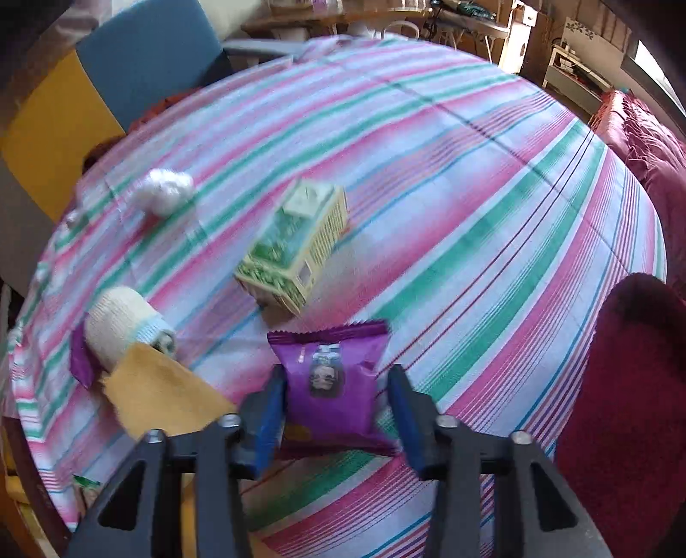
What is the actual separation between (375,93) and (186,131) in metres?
0.231

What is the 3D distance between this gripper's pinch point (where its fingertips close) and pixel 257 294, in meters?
0.060

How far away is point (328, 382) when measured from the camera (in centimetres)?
10.1

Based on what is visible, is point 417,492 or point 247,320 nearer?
point 417,492

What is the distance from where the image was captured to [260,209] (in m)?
0.176

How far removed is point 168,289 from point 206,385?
10.5 centimetres

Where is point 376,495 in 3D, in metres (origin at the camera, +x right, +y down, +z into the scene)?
(0.020, 0.098, 0.106)

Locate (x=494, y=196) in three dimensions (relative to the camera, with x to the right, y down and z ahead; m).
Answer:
(0.115, -0.075, 0.158)

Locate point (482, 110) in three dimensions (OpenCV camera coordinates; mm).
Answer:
(157, -204, 197)

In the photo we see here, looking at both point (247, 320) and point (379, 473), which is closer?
point (379, 473)

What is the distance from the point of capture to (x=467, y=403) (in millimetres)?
116

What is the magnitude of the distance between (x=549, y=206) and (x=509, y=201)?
0.134 feet

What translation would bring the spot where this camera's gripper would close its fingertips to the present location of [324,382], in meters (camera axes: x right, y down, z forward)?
(-0.006, -0.004, -0.028)

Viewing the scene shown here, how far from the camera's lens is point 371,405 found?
99 millimetres

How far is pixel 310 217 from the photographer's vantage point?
0.436 feet

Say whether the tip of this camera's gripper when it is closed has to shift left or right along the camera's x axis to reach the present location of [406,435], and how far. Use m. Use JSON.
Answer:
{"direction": "right", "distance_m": 0.023}

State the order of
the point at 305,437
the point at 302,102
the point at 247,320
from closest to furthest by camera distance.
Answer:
1. the point at 305,437
2. the point at 247,320
3. the point at 302,102

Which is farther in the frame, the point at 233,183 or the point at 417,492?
the point at 233,183

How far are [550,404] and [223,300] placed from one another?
20.9 cm

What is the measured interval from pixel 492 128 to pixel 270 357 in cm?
28.2

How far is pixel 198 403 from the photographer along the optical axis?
9.3 cm

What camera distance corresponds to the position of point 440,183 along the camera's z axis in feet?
0.546

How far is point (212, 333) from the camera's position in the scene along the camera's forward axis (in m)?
0.149

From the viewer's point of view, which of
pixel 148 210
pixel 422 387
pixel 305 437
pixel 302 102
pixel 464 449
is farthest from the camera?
pixel 302 102

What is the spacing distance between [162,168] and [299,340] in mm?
262

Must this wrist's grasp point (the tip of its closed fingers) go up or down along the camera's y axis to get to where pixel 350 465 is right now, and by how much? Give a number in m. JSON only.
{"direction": "down", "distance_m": 0.046}

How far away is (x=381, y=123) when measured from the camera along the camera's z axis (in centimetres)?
19.7
